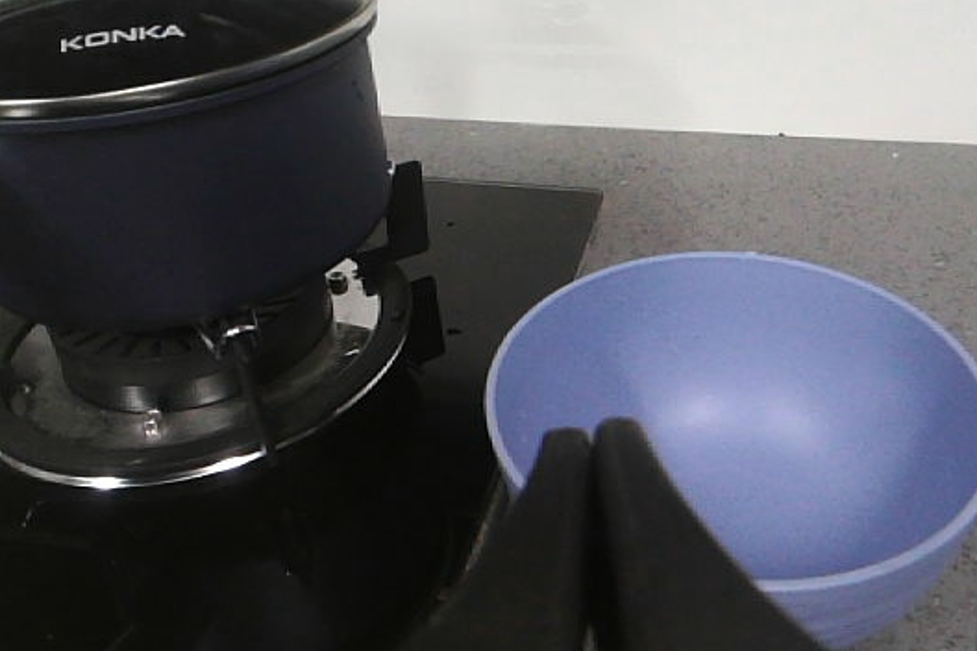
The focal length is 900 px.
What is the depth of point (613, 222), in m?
0.502
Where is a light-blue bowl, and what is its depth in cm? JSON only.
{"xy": [824, 426], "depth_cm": 33.3}
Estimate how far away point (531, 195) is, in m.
0.520
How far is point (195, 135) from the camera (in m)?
0.281
